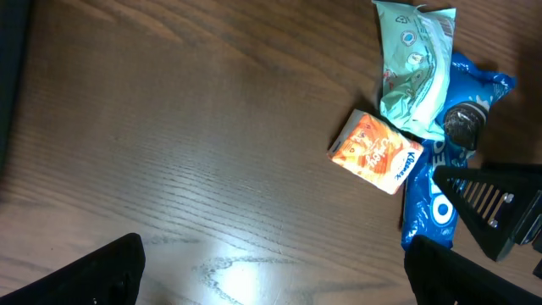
Question: How wide must the gripper open to fit around the orange packet seen at 371,149?
(A) 51 millimetres
(B) 29 millimetres
Answer: (A) 51 millimetres

Question: What's the range from the camera to the pale teal foil packet seen at 417,30?
(A) 149 millimetres
(B) 228 millimetres
Answer: (B) 228 millimetres

Question: Along its longest axis, how long is the orange packet seen at 371,149?
(A) 74 millimetres
(B) 41 millimetres
Answer: (A) 74 millimetres

